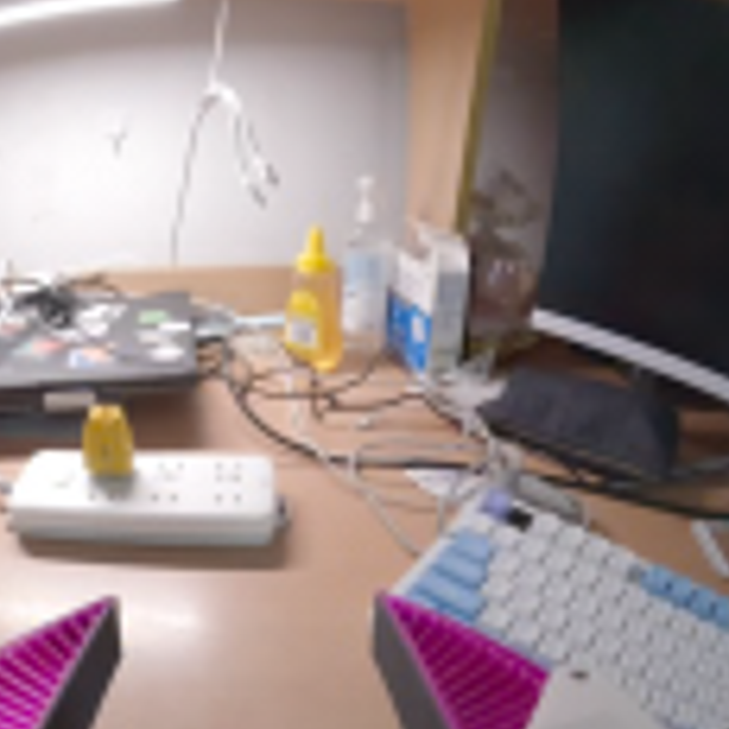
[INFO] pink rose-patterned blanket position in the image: Not in frame
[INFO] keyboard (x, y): column 605, row 611
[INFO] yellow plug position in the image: column 110, row 440
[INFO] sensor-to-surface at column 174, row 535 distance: 320 mm
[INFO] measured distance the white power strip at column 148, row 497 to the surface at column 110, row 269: 436 mm
